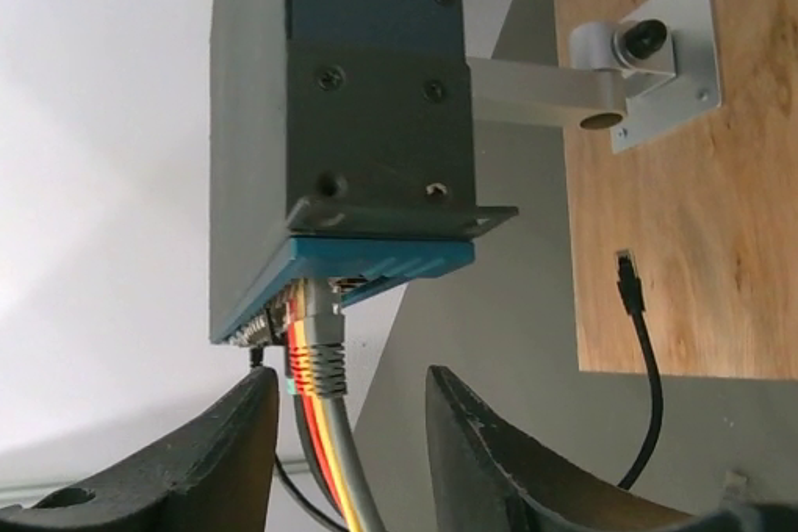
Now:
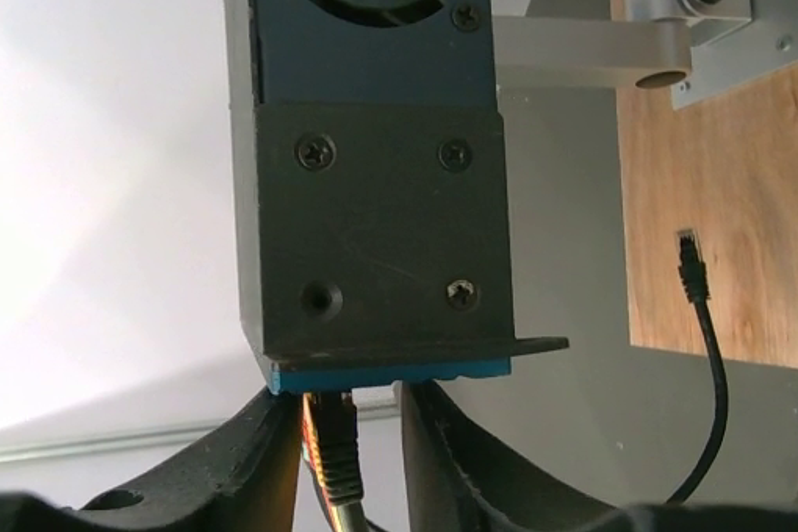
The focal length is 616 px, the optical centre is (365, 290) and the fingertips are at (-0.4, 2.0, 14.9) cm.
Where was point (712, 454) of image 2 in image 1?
[647, 454]
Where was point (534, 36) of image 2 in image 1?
[495, 76]
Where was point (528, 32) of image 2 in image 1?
[490, 72]
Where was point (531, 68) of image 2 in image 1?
[492, 102]
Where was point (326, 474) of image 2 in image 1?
[315, 371]
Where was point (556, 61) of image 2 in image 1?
[512, 98]
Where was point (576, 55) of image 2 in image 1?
[529, 94]
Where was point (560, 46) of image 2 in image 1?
[516, 85]
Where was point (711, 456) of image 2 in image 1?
[646, 455]
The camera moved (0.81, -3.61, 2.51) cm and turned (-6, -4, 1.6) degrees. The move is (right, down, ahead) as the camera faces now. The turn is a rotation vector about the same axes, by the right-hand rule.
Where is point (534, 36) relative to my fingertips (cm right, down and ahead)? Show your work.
Match in image 1: (495, 76)
Lens distortion: small
Without the rotation = (495, 76) rotated by (6, 4, -1.6) degrees = (540, -8)
Disparity in y = -8 - 36 = -44 px
Pixels from centre = -8 - 290 = -298 px
Depth = (focal length · move down - pixels from centre · move ahead) / disparity = (616 · (-3.61) - (-298) · 2.51) / (-44) = (-2223.76 - (-747.98)) / (-44) = -1475.78 / (-44) = 33.5 cm
Right of the camera = (x - centre x) · depth / focal length = (534 - 365) · 33.5 / 616 = 9.2 cm
Down from the camera = (y - centre y) · depth / focal length = (36 - 290) · 33.5 / 616 = -13.8 cm
Offset = (right, down, depth) - fingertips = (9.2, -13.8, 33.5) - (-0.4, 2.0, 14.9) = (9.6, -15.8, 18.6) cm
If I closed now, would that point be between the fingertips? no
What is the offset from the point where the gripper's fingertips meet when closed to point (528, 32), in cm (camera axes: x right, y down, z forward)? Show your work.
Match in image 1: (490, 72)
Lens distortion: small
Without the rotation = (490, 72) rotated by (6, 4, -1.6) degrees = (535, -13)
Disparity in y = -13 - 32 = -45 px
Pixels from centre = -13 - 290 = -303 px
Depth = (focal length · move down - pixels from centre · move ahead) / disparity = (616 · (-3.61) - (-303) · 2.51) / (-45) = (-2223.76 - (-760.53)) / (-45) = -1463.23 / (-45) = 32.5 cm
Right of the camera = (x - centre x) · depth / focal length = (528 - 365) · 32.5 / 616 = 8.6 cm
Down from the camera = (y - centre y) · depth / focal length = (32 - 290) · 32.5 / 616 = -13.6 cm
Offset = (right, down, depth) - fingertips = (8.6, -13.6, 32.5) - (-0.4, 2.0, 14.9) = (9.0, -15.6, 17.6) cm
If I closed now, would that point be between the fingertips? no
